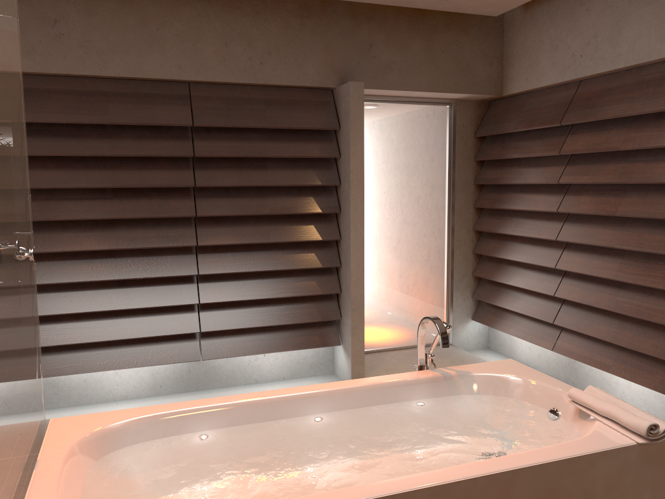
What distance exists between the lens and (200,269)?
12.2ft

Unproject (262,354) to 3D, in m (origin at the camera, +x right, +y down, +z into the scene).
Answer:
(-0.50, 0.75, 4.10)

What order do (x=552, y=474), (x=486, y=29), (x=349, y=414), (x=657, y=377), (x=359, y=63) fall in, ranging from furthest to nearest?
1. (x=486, y=29)
2. (x=359, y=63)
3. (x=657, y=377)
4. (x=349, y=414)
5. (x=552, y=474)

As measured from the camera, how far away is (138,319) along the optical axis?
367 centimetres

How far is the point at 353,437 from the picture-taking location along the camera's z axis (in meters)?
2.11

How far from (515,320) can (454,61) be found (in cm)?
199

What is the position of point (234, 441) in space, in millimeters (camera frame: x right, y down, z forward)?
(-354, 695, 2086)

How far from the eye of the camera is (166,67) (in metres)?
3.59

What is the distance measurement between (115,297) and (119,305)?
0.19 ft

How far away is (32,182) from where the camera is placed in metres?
3.35

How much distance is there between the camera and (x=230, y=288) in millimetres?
3834

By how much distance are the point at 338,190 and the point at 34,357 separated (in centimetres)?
249

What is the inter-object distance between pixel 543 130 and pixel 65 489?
3612mm

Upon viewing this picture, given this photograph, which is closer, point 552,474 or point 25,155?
point 552,474

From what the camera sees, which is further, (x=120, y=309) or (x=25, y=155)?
(x=120, y=309)

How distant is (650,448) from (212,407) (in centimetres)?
154

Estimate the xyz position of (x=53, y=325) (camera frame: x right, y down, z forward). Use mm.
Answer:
(-1700, 461, 3511)

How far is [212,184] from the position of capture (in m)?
3.68

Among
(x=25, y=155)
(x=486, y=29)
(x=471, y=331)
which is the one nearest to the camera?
(x=25, y=155)

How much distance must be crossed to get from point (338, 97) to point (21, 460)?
2.99 meters

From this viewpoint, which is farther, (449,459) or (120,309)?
(120,309)

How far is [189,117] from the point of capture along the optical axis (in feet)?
11.9

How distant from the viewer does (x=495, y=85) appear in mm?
4394
